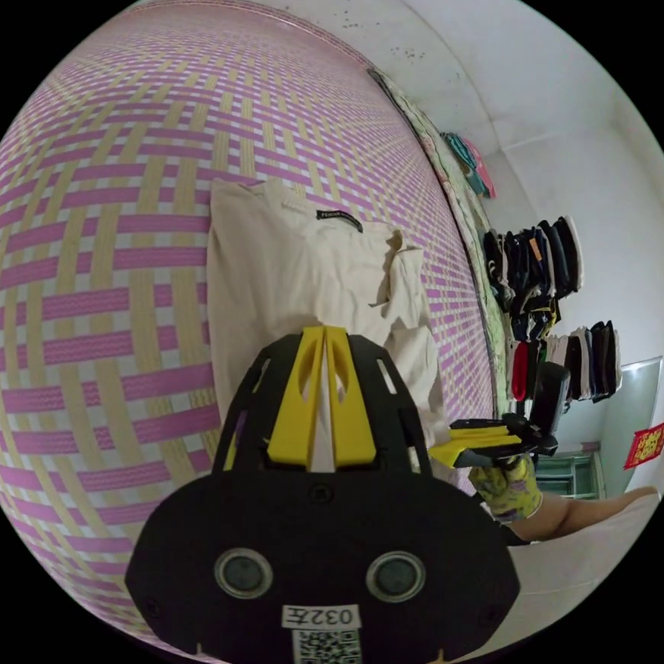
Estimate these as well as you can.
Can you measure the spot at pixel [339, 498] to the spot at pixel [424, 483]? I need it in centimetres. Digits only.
2.4
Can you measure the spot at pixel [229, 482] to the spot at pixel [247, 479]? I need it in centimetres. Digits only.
0.5
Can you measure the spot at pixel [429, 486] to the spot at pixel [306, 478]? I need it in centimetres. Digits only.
3.4
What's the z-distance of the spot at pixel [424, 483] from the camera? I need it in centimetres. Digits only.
4.8
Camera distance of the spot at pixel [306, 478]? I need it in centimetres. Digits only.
5.0
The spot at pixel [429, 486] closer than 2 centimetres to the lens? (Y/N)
N.
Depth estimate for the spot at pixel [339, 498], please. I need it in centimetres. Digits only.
4.6
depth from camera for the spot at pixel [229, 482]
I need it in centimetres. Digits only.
4.7
